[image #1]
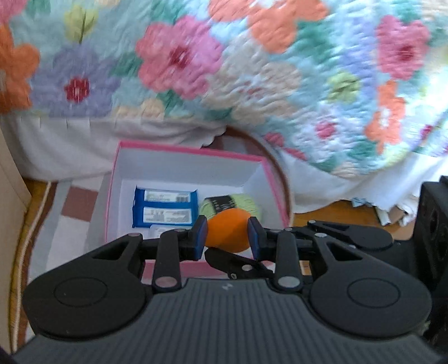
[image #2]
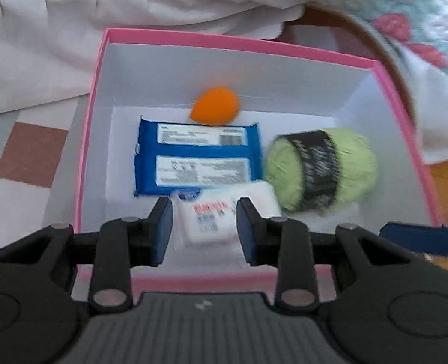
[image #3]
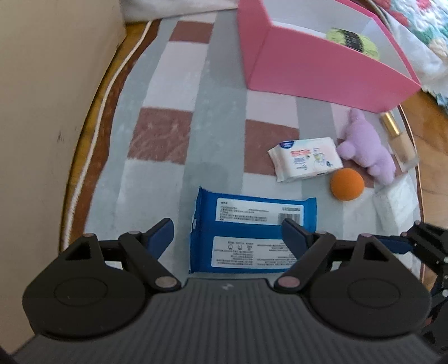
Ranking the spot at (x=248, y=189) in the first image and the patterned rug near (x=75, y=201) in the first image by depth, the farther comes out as the spot at (x=248, y=189) in the first image.
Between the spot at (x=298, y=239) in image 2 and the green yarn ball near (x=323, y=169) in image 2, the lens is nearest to the spot at (x=298, y=239) in image 2.
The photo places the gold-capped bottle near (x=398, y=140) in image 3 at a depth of 261 millimetres.
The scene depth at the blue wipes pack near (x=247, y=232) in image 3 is 189 millimetres.
